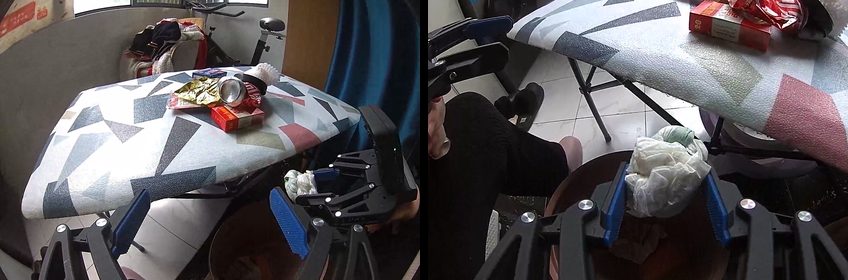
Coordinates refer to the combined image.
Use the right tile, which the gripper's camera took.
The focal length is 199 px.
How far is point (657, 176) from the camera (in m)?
0.102
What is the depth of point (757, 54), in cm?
17.9
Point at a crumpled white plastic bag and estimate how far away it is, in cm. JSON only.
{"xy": [666, 170], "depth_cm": 10.4}
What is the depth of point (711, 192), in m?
0.095
